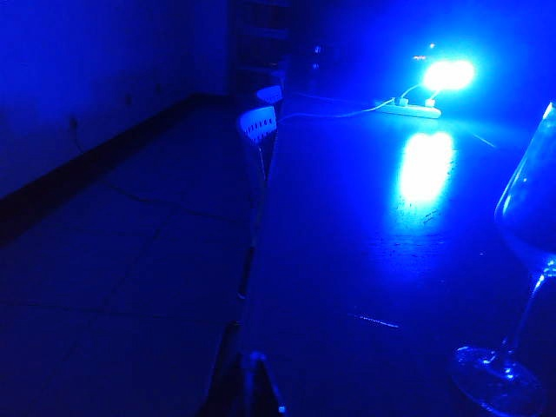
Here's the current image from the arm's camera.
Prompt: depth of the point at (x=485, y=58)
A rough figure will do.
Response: 1.65 meters

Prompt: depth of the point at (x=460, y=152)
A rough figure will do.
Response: 1.05 meters

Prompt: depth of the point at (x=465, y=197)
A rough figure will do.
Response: 0.73 meters

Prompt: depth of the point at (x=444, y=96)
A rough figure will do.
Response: 1.72 meters

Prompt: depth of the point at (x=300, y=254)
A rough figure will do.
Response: 0.50 meters

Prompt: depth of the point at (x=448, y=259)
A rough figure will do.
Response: 0.51 meters

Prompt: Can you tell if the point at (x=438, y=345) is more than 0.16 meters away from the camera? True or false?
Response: true

